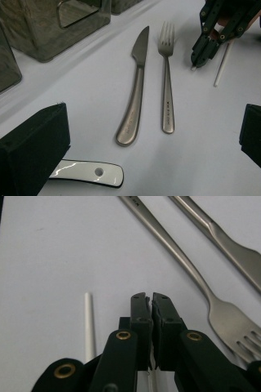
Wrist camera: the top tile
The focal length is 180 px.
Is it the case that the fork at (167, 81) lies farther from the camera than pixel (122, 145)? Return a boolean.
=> true
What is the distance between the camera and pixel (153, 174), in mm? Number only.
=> 148
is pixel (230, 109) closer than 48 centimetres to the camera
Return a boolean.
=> true
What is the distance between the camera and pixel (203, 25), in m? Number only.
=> 0.235
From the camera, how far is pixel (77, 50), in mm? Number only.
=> 248
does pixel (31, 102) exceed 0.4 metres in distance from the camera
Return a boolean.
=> false
